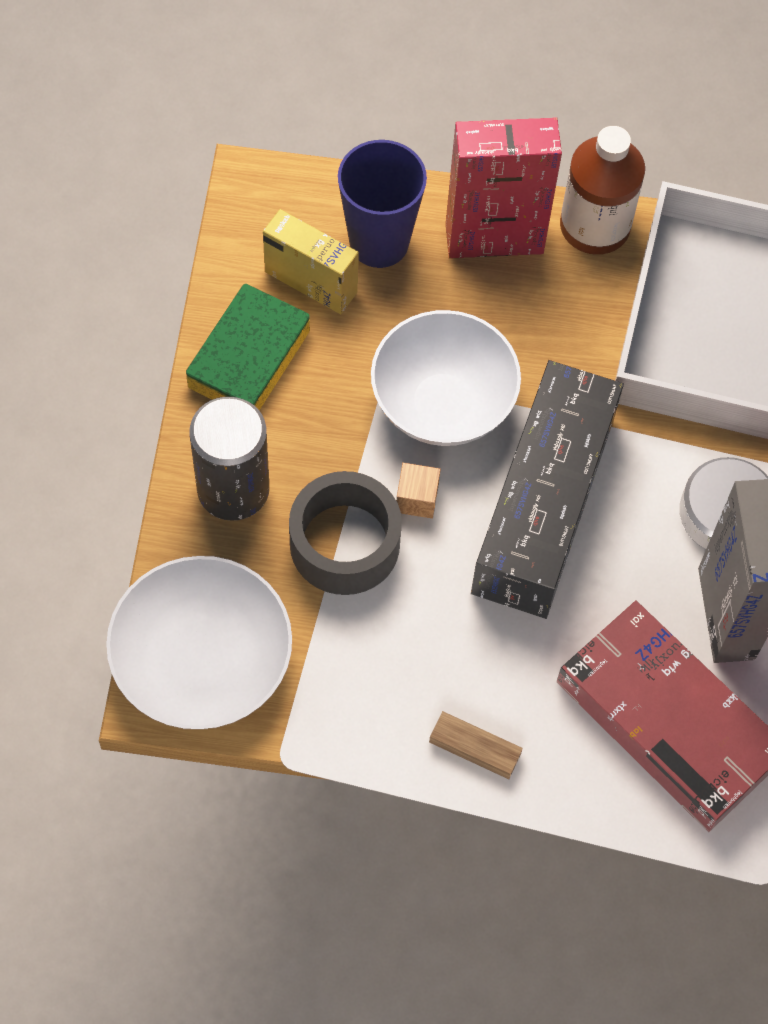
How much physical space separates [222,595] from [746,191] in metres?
1.383

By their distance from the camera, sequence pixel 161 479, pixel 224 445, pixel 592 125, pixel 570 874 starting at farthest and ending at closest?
pixel 592 125, pixel 570 874, pixel 161 479, pixel 224 445

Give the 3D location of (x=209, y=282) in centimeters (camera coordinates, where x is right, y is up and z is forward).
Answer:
(-16.6, 21.9, 195.4)

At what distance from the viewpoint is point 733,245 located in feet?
6.508

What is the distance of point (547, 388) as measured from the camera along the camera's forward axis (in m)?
1.834

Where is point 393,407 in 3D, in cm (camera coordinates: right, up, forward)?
(0.9, 9.6, 188.2)

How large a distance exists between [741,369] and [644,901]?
817 millimetres

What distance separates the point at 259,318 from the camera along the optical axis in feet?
6.249

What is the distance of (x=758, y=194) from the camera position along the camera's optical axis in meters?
2.904

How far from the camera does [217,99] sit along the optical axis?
2.947m

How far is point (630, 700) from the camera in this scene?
68.82 inches

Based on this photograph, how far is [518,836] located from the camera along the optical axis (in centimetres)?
250.6

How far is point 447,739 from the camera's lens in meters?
1.752

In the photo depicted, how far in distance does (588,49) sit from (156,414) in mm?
858

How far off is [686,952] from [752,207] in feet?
3.147

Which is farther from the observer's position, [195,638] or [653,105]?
[653,105]

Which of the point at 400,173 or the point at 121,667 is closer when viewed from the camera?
the point at 121,667
